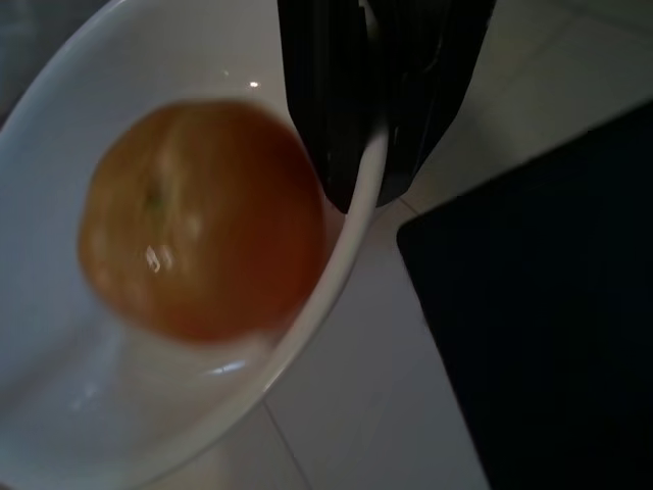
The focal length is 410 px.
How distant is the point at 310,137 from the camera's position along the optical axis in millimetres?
75

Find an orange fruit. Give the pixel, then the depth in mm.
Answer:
(198, 219), 91 mm

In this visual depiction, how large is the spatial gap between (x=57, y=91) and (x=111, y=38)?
0.093ft

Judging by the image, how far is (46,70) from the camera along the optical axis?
14.8cm

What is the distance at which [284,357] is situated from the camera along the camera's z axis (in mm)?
76

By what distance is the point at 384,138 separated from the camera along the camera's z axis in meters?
0.072

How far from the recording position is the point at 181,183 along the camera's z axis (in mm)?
92

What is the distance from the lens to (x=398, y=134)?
7.3 cm

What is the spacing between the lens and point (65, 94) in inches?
5.93

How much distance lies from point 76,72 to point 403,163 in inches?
5.41

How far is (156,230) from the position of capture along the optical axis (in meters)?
0.093

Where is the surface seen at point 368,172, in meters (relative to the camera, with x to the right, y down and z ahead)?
(0.008, -0.015, 0.073)

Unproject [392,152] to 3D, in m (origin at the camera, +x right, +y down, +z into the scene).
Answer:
(0.012, -0.019, 0.076)
